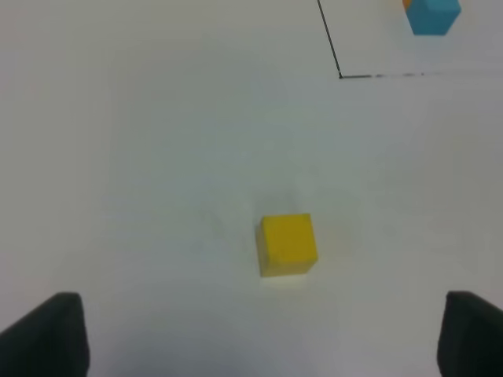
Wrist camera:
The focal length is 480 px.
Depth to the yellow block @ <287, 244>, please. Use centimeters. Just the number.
36.7
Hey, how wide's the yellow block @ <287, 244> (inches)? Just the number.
1.9
